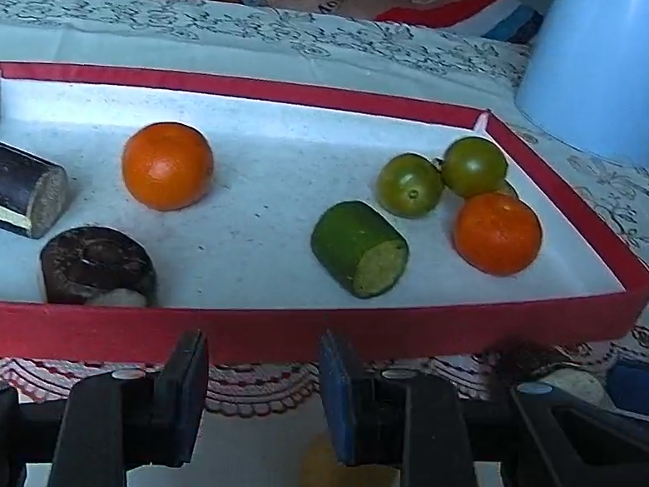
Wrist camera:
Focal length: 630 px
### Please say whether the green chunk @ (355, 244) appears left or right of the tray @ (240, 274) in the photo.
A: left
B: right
B

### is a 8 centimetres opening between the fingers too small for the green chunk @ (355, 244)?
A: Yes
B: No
B

